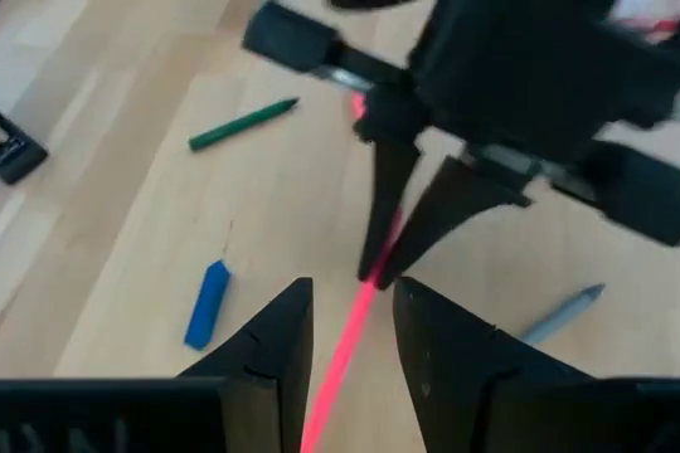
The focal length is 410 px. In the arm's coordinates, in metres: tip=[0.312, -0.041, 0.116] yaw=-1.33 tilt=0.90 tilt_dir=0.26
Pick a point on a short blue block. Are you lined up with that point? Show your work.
Short blue block: pixel (217, 274)
Where the gripper would land if it went straight down: (340, 390)
Gap right in the image ≈ -0.070 m
Gap up in the image ≈ 0.060 m
Image right, in the arm's axes = (cos(yaw), sin(yaw)) = (cos(-1.33), sin(-1.33)) = (0.238, -0.971)
Image up, in the arm's axes = (-sin(yaw), cos(yaw)) = (0.971, 0.238)
Move = gap right * image right + gap up * image up = -0.070 * (0.238, -0.971) + 0.060 * (0.971, 0.238) = (0.042, 0.082) m
New position = tip + move = (0.312, -0.041) + (0.042, 0.082) = (0.354, 0.041) m
Length of the move = sqrt(0.042^2 + 0.082^2) = 0.092 m
Lined up (within 0.02 m)? 0.092 >= 0.02, so no
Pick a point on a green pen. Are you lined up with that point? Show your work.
Green pen: pixel (270, 112)
Where the gripper would land if it went straight down: (340, 390)
Gap right in the image ≈ -0.048 m
Gap up in the image ≈ 0.196 m
Image right, in the arm's axes = (cos(yaw), sin(yaw)) = (cos(-1.33), sin(-1.33)) = (0.238, -0.971)
Image up, in the arm's axes = (-sin(yaw), cos(yaw)) = (0.971, 0.238)
Move = gap right * image right + gap up * image up = -0.048 * (0.238, -0.971) + 0.196 * (0.971, 0.238) = (0.179, 0.093) m
New position = tip + move = (0.312, -0.041) + (0.179, 0.093) = (0.491, 0.052) m
Length of the move = sqrt(0.179^2 + 0.093^2) = 0.202 m
Lined up (within 0.02 m)? 0.202 >= 0.02, so no
